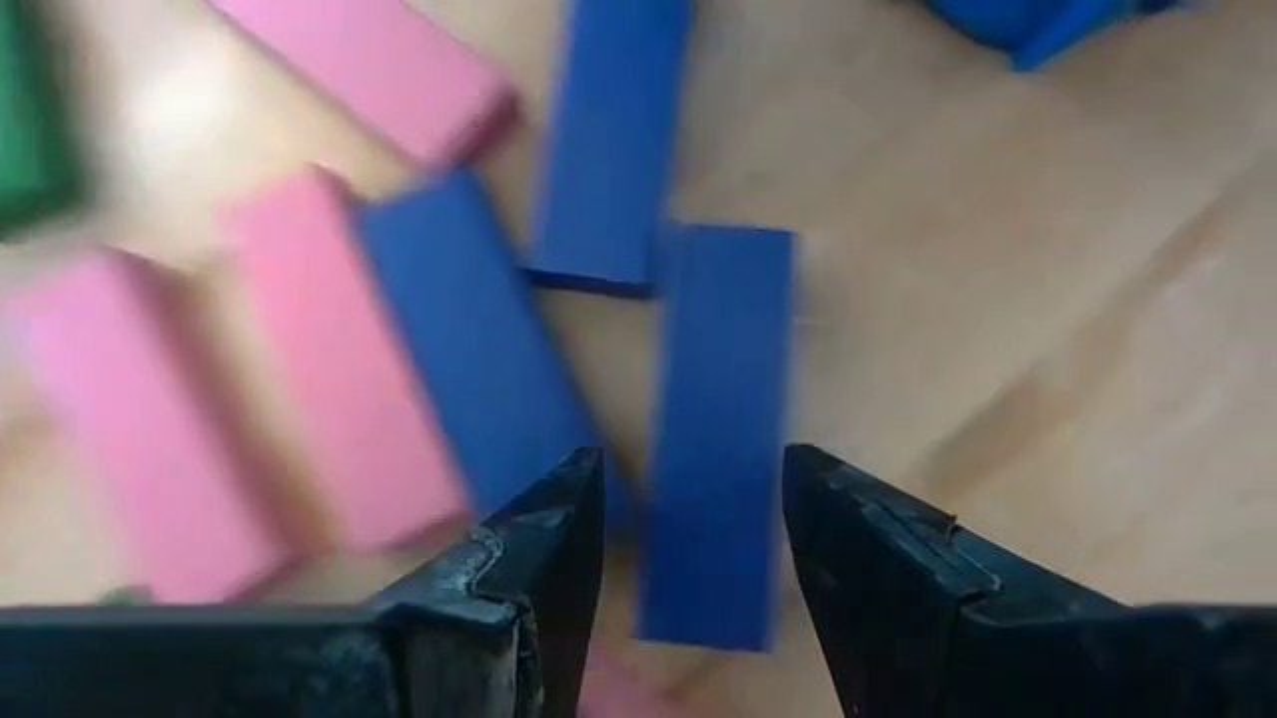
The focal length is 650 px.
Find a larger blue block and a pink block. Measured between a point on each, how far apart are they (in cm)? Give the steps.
Larger blue block: at (489, 361), depth ≈ 11.3 cm
Pink block: at (100, 336), depth ≈ 11.5 cm
Difference in the image plane ≈ 7.1 cm
Depth difference = 11.5 - 11.3 = 0.2 cm
Straight-line distance = √(difference in the image plane² + depth difference²) = √(7.1² + 0.2²) = 7.1 cm
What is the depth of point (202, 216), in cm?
13.5
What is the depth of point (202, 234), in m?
0.135
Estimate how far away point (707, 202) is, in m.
0.128
